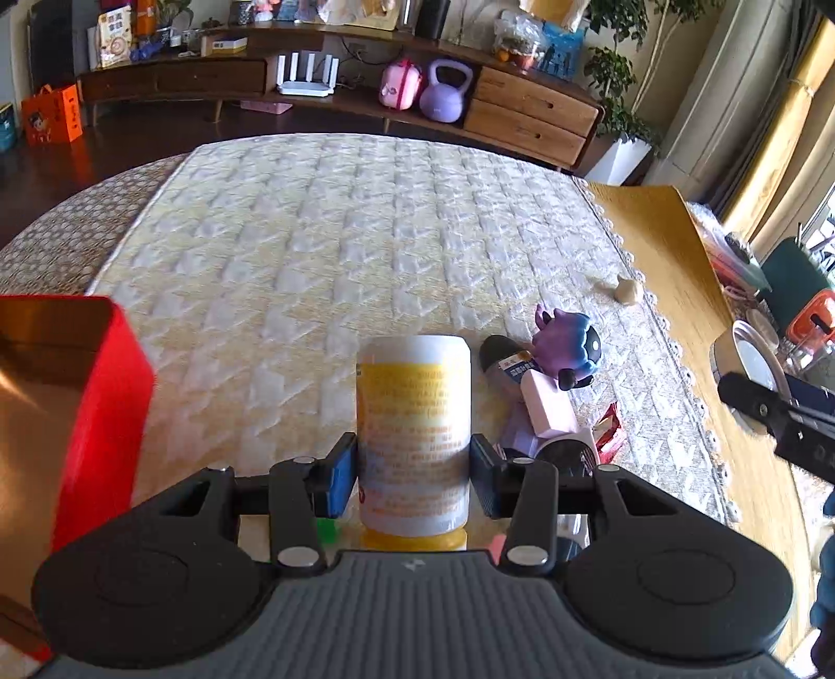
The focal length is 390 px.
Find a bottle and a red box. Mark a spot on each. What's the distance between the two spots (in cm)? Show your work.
Bottle: pixel (413, 383), depth ≈ 12.5 cm
Red box: pixel (85, 411), depth ≈ 12.3 cm
Gap in the image plane ≈ 14.2 cm
Depth gap = 12.5 - 12.3 = 0.2 cm
Distance = sqrt(gap in the image plane^2 + depth gap^2) = sqrt(14.2^2 + 0.2^2) = 14.2 cm
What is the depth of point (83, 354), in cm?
18.8
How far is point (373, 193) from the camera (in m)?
0.37
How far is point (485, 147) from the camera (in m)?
1.47
